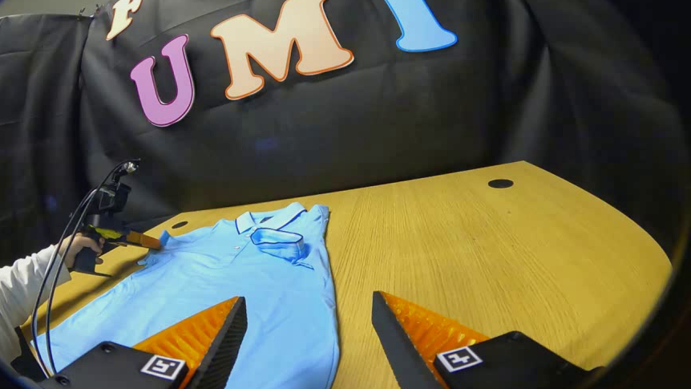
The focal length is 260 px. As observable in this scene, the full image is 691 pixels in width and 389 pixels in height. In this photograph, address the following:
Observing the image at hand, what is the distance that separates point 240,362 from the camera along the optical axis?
171 mm

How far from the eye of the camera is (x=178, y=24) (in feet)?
1.688

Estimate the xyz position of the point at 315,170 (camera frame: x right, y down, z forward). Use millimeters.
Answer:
(-79, -73, 679)

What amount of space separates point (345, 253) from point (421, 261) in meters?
0.111

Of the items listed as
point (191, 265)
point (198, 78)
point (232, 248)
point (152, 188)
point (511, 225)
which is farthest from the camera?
point (152, 188)

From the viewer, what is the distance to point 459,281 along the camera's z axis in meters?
0.240

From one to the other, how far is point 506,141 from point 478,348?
0.678 meters

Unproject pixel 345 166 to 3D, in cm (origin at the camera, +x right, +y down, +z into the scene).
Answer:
(0.2, -8.3, 66.5)

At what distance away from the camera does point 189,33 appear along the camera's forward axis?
53.1 cm

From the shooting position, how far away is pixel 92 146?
638 millimetres

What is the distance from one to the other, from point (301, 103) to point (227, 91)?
0.734ft

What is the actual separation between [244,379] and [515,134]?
0.779m

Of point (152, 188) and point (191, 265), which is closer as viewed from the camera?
point (191, 265)

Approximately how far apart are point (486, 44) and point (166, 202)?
1.162 metres

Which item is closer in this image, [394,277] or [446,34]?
[394,277]

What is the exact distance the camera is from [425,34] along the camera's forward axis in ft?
1.642

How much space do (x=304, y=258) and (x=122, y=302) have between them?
0.312 meters

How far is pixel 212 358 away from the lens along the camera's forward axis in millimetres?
69

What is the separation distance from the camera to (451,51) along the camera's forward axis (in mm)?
509

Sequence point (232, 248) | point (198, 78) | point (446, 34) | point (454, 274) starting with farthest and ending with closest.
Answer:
point (198, 78), point (446, 34), point (232, 248), point (454, 274)

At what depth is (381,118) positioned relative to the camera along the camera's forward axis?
604 mm

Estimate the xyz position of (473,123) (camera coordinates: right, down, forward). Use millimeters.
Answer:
(334, -201, 576)

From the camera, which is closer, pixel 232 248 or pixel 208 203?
pixel 232 248
